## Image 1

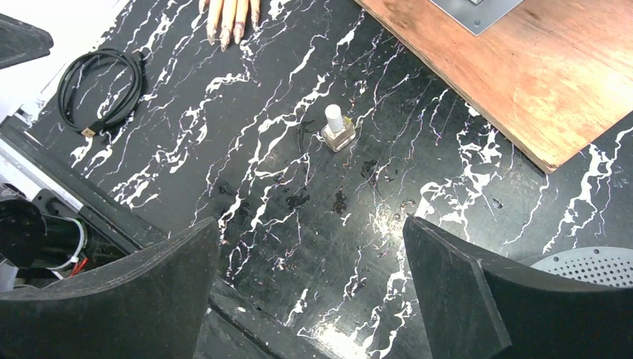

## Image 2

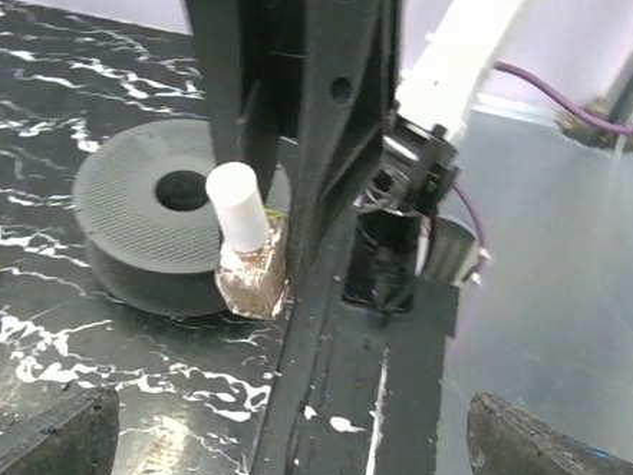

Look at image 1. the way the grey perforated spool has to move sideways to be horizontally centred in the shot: left.
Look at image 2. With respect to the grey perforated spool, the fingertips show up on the right side of the frame.
